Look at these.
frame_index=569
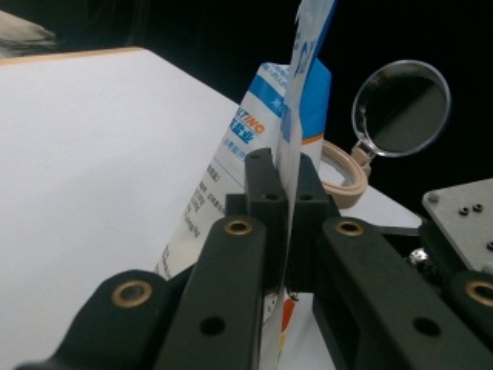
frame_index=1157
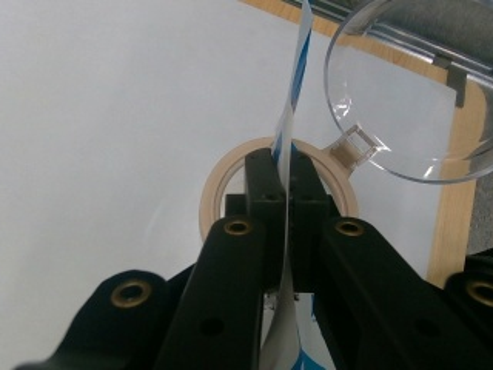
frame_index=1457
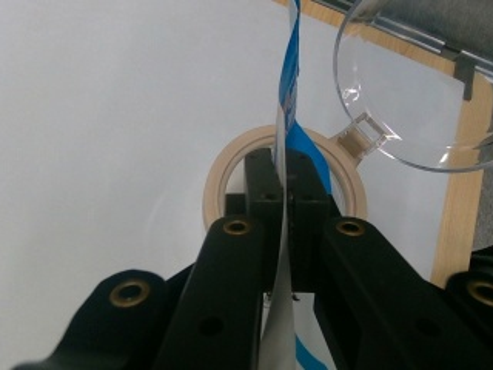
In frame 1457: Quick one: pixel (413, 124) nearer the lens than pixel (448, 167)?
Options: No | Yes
No
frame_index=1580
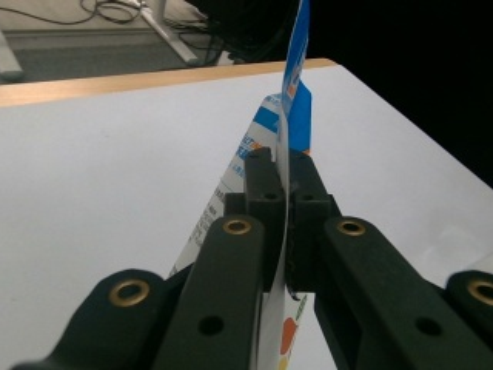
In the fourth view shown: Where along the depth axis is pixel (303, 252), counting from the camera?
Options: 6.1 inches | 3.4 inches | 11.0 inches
3.4 inches
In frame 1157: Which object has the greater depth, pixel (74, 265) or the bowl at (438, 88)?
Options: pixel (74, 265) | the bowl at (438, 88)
the bowl at (438, 88)
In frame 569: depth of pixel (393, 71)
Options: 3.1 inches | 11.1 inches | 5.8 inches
11.1 inches
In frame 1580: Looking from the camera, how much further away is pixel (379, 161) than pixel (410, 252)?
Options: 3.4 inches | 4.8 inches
3.4 inches
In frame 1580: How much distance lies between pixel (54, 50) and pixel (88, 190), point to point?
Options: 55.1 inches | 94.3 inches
55.1 inches
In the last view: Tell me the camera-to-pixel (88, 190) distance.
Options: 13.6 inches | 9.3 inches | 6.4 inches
9.3 inches
